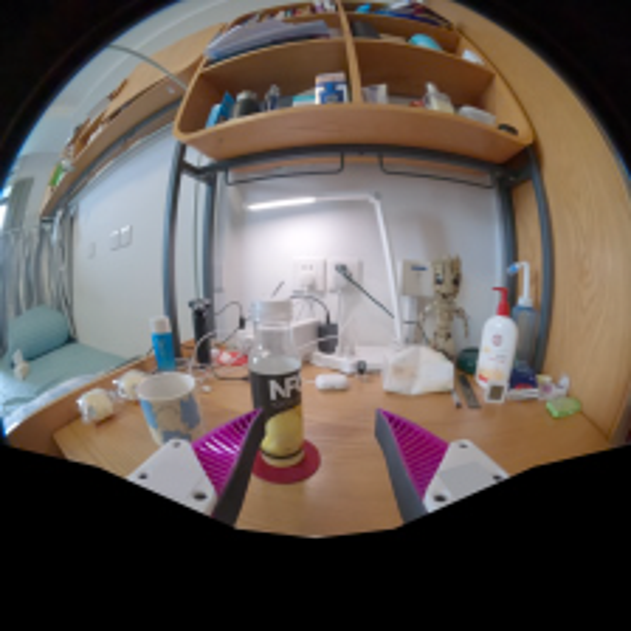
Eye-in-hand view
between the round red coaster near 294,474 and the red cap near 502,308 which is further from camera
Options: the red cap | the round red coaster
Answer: the red cap
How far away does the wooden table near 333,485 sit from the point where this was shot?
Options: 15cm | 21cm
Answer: 21cm
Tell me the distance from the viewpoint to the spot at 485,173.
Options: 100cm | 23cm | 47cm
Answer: 47cm
